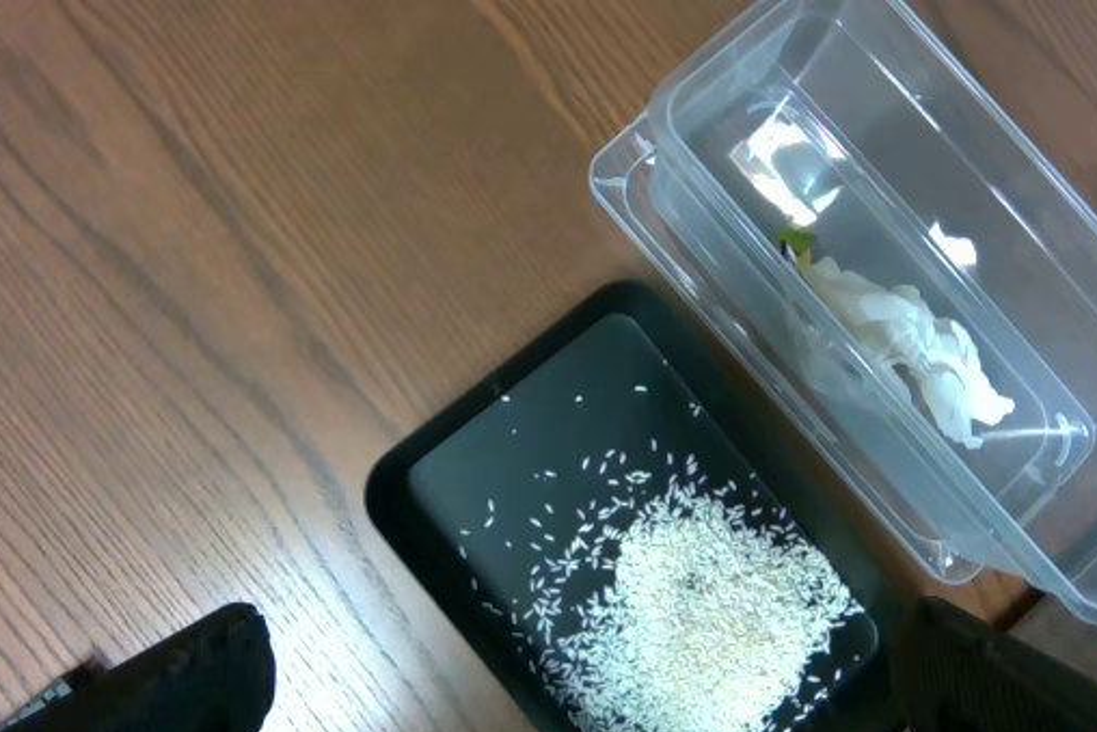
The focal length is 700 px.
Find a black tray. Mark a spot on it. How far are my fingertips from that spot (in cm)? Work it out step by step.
Where the fingertips would meet: at (570, 638), depth: about 9.5 cm
Black tray: at (465, 467), depth: about 38.7 cm
Forward = object depth - fingertip depth = 38.7 - 9.5 = 29.2 cm
Right of the fingertips: about -6.1 cm
Down from the fingertips: about 0.9 cm
Distance = sqrt(forward^2 + right^2 + down^2) = sqrt(29.2^2 + (-6.1)^2 + 0.9^2) = 29.8 cm
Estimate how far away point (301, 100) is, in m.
0.40
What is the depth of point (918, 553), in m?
0.41
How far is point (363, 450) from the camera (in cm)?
38.5
